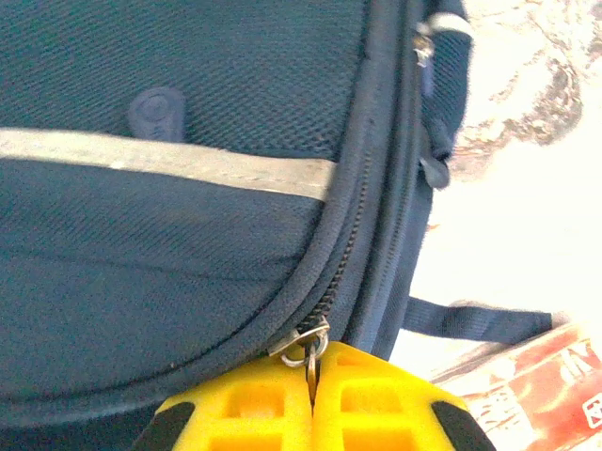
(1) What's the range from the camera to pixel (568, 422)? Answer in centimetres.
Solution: 25.7
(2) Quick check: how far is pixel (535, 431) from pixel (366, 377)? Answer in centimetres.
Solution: 25.7
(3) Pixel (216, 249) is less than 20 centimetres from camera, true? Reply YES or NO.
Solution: YES
